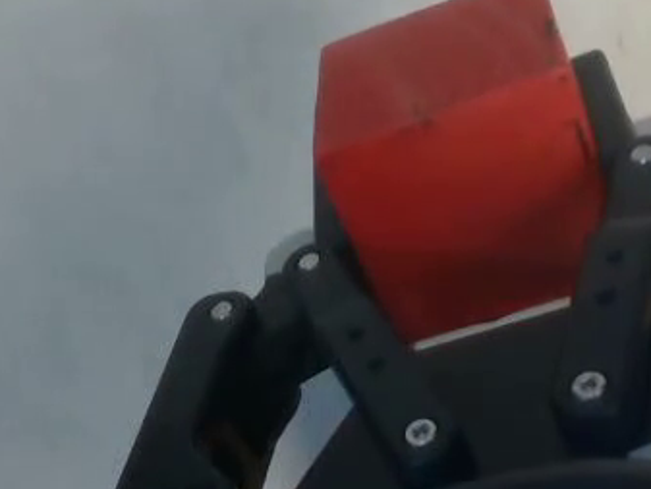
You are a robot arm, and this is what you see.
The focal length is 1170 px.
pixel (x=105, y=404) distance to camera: 0.45 m
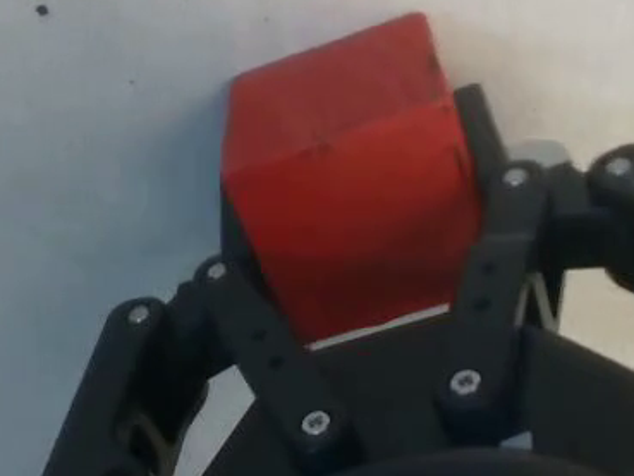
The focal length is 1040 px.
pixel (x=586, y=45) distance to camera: 0.25 m
